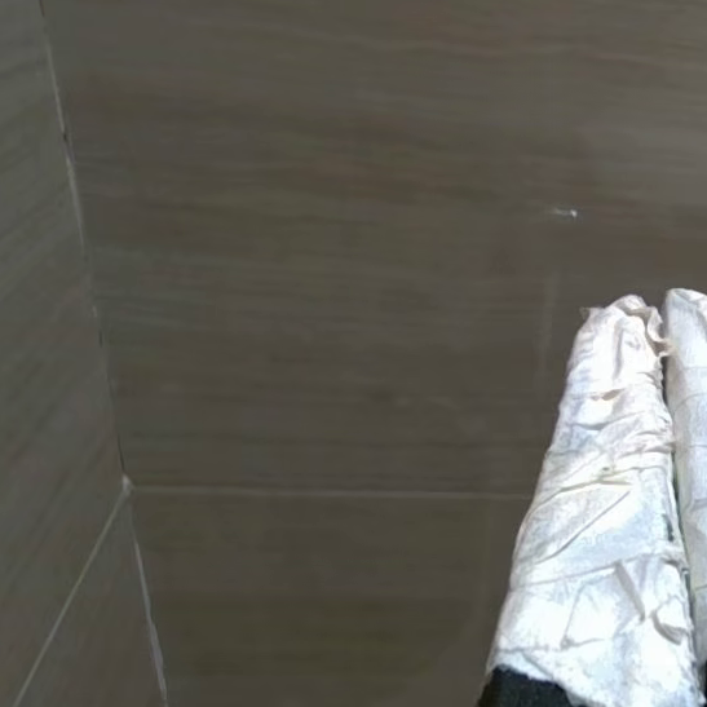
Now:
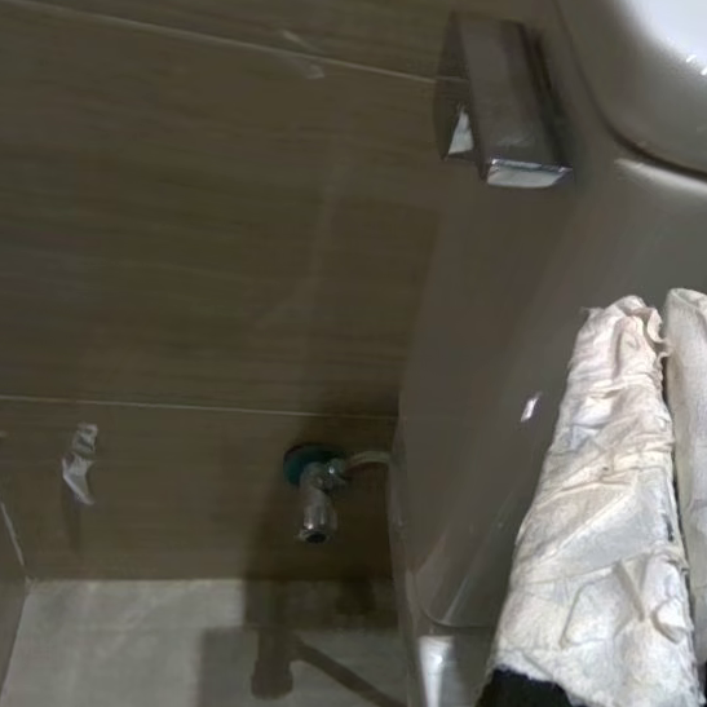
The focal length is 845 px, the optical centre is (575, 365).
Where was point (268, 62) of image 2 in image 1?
[449, 505]
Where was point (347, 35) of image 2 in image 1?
[514, 474]
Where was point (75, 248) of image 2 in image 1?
[288, 673]
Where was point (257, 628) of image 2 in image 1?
out of view
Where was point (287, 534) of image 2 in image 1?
out of view
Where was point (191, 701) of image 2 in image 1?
out of view
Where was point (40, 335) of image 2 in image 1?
out of view
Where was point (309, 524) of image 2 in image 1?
out of view
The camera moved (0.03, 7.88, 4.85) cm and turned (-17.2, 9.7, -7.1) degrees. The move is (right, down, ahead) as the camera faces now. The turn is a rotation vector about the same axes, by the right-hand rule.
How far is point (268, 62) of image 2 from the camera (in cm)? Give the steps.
In image 1: (449, 505)
Lens distortion: small
With the camera's turn undone = (449, 505) rotated by (17.2, -9.7, 7.1) degrees = (296, 223)
Disparity in y = 223 − 62 = 161 px
Pixels from centre = 223 − 365 = -142 px
Depth = (focal length × move down − pixels from centre × move ahead) / disparity = (845 × 7.88 − (-142) × 4.85) / 161 = (6658.6 − (-688.7)) / 161 = 7347.3 / 161 = 45.6 cm
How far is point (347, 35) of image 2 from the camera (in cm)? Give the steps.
In image 1: (514, 474)
Lens distortion: small
With the camera's turn undone = (514, 474) rotated by (17.2, -9.7, 7.1) degrees = (368, 200)
Disparity in y = 200 − 35 = 165 px
Pixels from centre = 200 − 365 = -165 px
Depth = (focal length × move down − pixels from centre × move ahead) / disparity = (845 × 7.88 − (-165) × 4.85) / 165 = (6658.6 − (-800.25)) / 165 = 7458.85 / 165 = 45.2 cm
